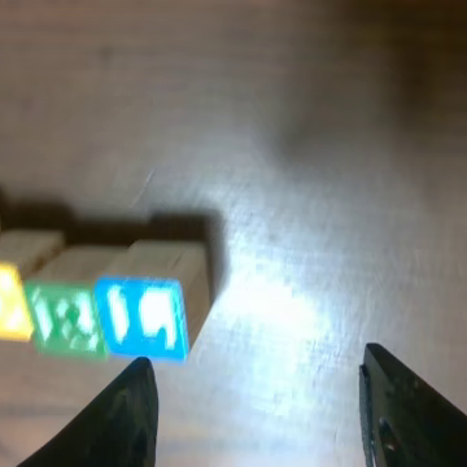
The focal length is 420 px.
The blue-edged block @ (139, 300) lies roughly 5.7 centimetres from the fingertips.
